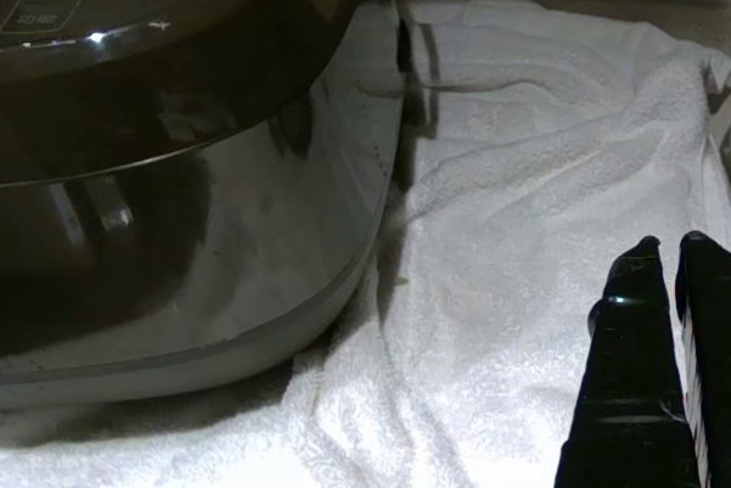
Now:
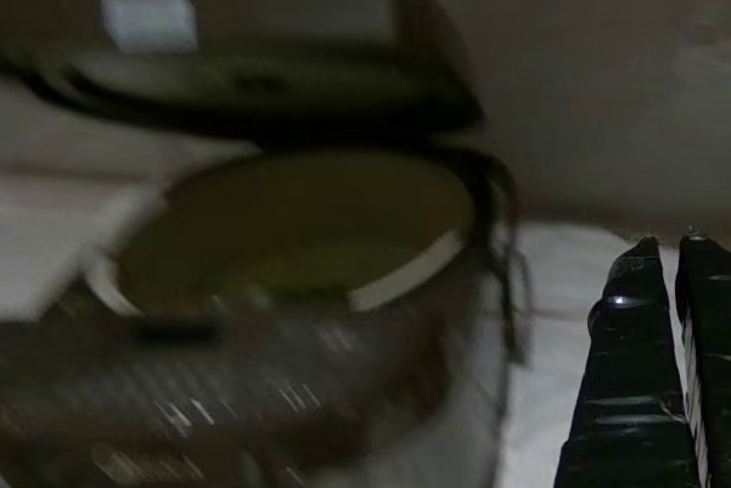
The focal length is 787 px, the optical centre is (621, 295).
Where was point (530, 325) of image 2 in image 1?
[437, 98]
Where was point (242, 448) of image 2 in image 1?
[6, 120]
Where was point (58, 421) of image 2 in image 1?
out of view
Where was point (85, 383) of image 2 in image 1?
out of view
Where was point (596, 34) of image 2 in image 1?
out of view
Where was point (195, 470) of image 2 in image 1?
out of view
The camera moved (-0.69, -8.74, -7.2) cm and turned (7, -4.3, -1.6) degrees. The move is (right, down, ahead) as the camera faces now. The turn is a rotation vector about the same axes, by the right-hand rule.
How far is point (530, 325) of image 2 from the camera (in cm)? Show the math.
In image 1: (437, 98)
Lens distortion: small
Without the rotation = (437, 98) rotated by (-7, 4.3, 1.6) degrees = (506, 196)
Parallax in y = 196 - 325 = -129 px
Pixels from centre = 196 - 295 = -99 px
Depth = (focal length · move down - pixels from centre · move ahead) / parallax = (787 · (-8.74) - (-99) · (-7.2)) / (-129) = (-6878.38 - 712.8) / (-129) = -7591.18 / (-129) = 58.8 cm
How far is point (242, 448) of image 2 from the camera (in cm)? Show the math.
In image 1: (6, 120)
Lens distortion: too large to triangulate
Depth by eye ≈ 31.2 cm
